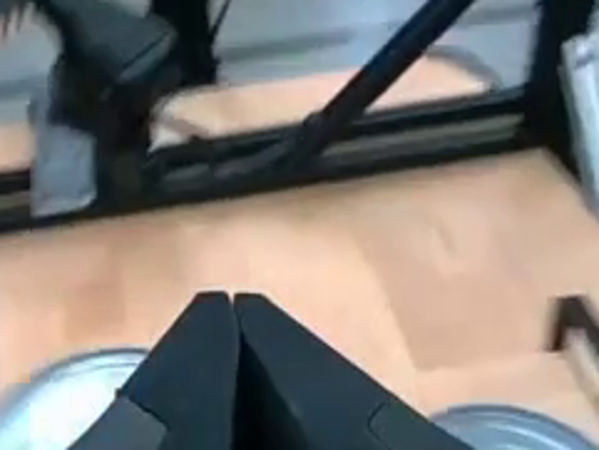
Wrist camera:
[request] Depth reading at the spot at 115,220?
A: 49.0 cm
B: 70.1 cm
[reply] B
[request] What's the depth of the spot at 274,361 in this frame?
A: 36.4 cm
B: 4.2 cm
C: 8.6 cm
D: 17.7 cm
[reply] C
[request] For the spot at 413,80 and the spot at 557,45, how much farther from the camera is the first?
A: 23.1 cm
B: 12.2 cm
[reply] B
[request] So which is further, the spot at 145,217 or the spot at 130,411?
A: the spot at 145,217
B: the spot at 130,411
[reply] A
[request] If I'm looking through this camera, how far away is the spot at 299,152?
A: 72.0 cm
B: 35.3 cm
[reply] A
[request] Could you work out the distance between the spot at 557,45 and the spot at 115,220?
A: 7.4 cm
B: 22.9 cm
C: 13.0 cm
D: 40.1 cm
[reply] D
